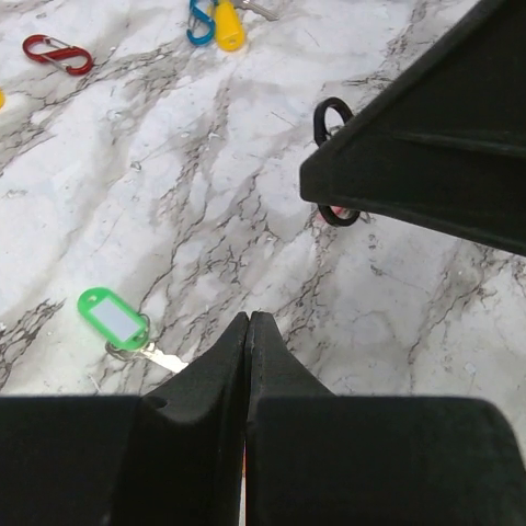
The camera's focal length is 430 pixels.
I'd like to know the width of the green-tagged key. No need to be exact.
0.02 m
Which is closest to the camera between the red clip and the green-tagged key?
the green-tagged key
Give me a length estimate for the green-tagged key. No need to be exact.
0.05 m
